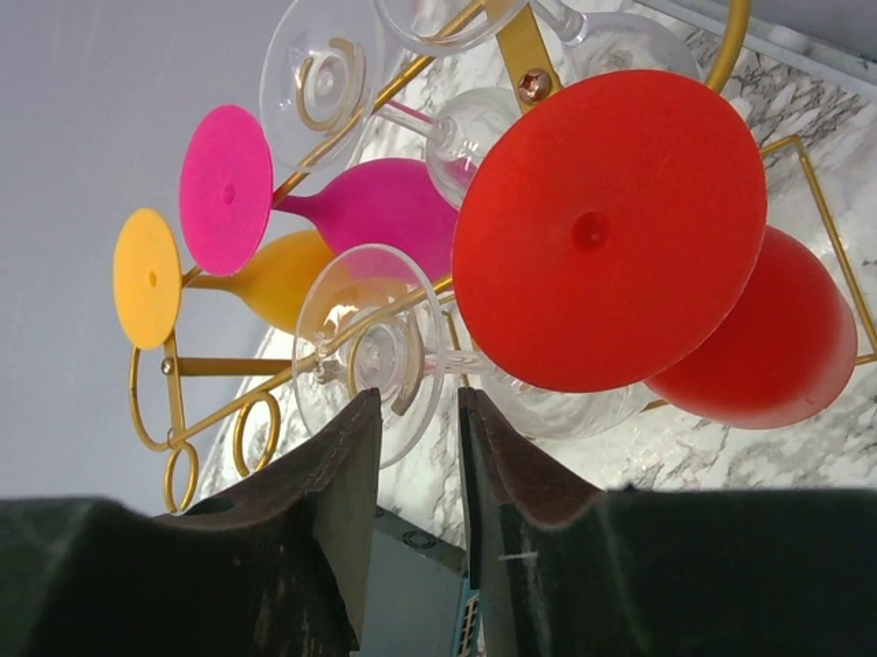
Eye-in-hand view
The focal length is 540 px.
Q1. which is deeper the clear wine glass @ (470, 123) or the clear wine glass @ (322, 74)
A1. The clear wine glass @ (470, 123).

